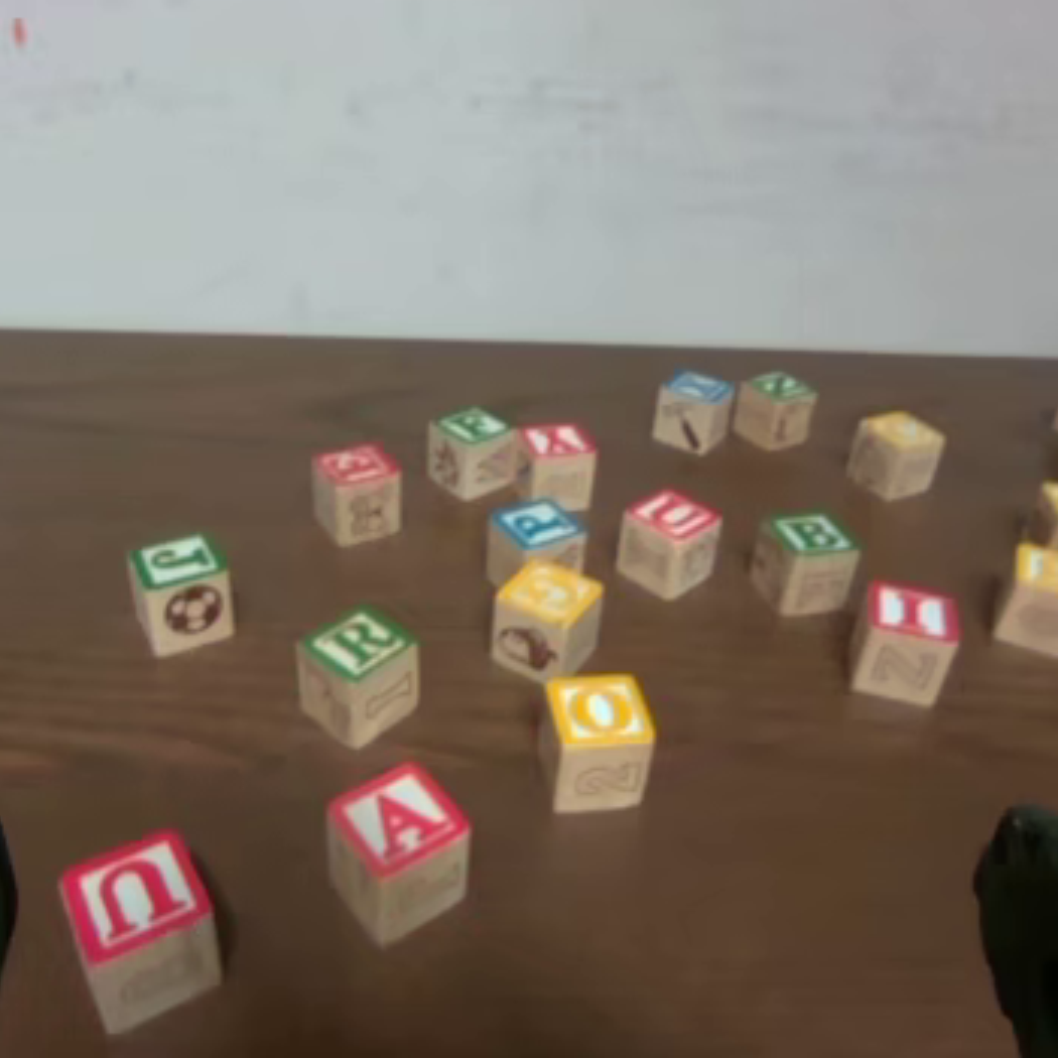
If a line-scan sensor read this frame column by column starting from the right edge, which would it capture first, the plain-sided cube at (x=355, y=654) or the block at (x=134, y=896)?

The plain-sided cube

Would the green-lettered cube at (x=182, y=578) be left of centre in a horizontally flipped copy of this image?

No

If the plain-sided cube at (x=355, y=654) were turned to face toward the green-lettered cube at (x=182, y=578), which way would it face in the image, right or left?

Left

